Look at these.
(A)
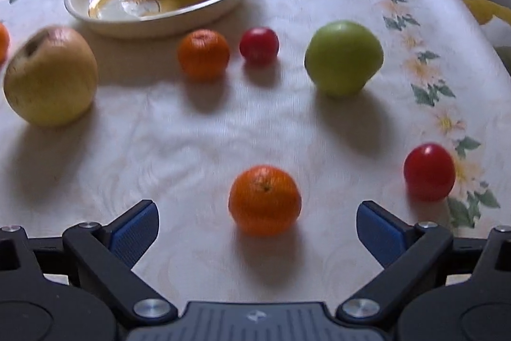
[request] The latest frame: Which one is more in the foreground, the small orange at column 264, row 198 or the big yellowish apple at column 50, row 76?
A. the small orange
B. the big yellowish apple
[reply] A.
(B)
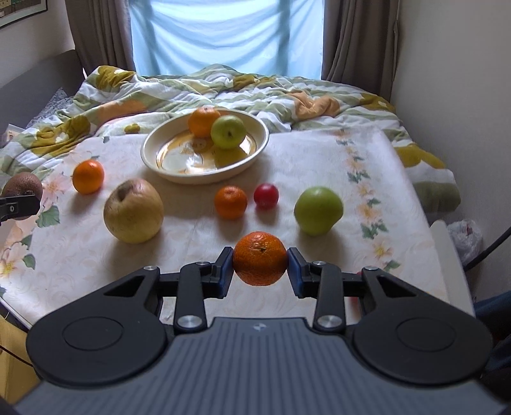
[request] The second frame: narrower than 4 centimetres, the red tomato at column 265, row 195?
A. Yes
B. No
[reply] A.
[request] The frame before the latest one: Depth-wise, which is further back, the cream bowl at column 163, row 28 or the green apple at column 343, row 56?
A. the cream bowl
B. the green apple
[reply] A.
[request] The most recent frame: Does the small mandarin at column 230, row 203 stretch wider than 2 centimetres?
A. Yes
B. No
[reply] A.
